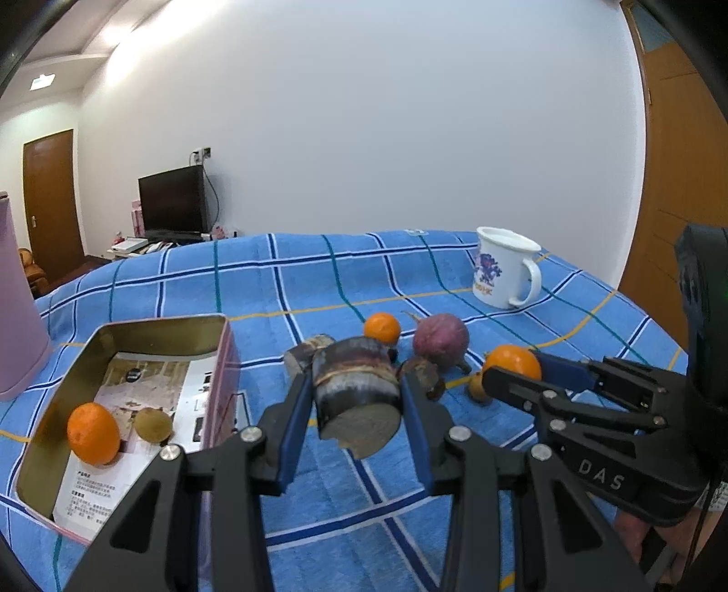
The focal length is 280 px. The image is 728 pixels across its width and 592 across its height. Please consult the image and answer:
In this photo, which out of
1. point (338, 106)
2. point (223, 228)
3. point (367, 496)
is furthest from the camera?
point (223, 228)

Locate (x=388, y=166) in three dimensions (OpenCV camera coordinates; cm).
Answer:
(15.0, -67.3, 115.9)

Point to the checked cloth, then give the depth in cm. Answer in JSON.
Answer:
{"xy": [455, 292], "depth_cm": 39.3}

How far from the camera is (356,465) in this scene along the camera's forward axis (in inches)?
6.16

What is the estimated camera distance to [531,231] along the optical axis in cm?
106.8

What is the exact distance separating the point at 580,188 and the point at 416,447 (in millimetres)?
1421

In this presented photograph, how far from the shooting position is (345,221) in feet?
4.43

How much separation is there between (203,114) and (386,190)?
4.352 feet

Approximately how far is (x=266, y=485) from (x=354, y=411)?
4.5cm

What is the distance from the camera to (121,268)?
281 millimetres

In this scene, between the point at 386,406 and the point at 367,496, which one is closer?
the point at 386,406

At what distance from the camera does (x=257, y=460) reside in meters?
0.07

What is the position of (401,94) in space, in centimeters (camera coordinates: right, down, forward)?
(20.3, -98.8, 96.7)

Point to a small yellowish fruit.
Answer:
(478, 387)

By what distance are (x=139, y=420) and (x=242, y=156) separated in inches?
63.90

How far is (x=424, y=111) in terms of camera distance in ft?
3.21

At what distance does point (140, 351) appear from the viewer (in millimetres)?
215

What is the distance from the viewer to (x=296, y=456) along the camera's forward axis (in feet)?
0.27

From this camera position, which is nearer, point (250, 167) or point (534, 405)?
point (534, 405)

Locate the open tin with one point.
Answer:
(214, 360)
